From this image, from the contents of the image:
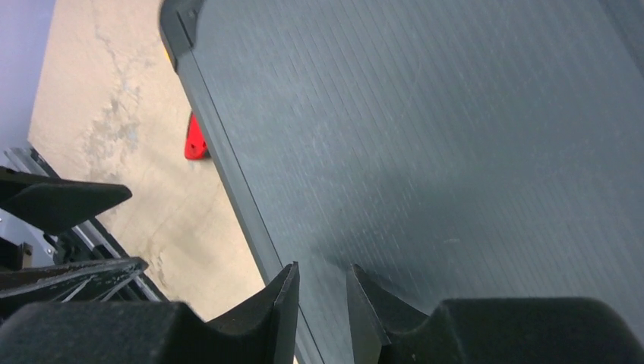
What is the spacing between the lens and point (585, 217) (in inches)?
5.30

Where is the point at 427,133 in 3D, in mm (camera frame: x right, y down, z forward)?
(48, -25, 158)

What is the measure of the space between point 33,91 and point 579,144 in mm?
700

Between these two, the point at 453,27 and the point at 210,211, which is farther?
the point at 210,211

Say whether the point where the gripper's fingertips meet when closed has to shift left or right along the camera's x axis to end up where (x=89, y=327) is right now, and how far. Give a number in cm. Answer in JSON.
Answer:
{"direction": "left", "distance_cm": 2.1}

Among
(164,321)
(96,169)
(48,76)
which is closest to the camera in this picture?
(164,321)

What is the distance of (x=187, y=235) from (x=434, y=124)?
0.332 m

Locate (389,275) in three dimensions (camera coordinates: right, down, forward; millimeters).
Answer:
(32, 47, 172)

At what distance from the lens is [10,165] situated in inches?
21.63

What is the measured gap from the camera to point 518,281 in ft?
0.485

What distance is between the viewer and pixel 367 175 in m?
0.172

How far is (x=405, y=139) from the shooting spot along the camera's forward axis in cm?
16.3

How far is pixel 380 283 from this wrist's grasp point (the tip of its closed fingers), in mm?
43

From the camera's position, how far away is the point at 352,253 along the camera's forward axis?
17.5 centimetres

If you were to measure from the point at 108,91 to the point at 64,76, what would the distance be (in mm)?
108

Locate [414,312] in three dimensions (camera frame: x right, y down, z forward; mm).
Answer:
(22, 33, 85)

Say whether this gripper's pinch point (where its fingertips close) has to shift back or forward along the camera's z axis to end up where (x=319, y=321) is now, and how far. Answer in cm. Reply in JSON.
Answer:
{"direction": "forward", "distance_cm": 2.9}

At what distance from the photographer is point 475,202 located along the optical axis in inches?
6.00

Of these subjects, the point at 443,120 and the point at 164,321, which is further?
the point at 443,120

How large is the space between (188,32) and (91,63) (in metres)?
0.360

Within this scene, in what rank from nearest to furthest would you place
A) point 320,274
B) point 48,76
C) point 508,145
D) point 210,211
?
point 508,145, point 320,274, point 210,211, point 48,76

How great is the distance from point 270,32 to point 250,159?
70 mm

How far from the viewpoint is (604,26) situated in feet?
0.414

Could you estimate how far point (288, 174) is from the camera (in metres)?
0.178

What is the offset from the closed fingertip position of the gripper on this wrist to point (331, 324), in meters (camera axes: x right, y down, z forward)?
(0.004, 0.038, 0.028)

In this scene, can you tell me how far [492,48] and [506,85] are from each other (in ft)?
0.057
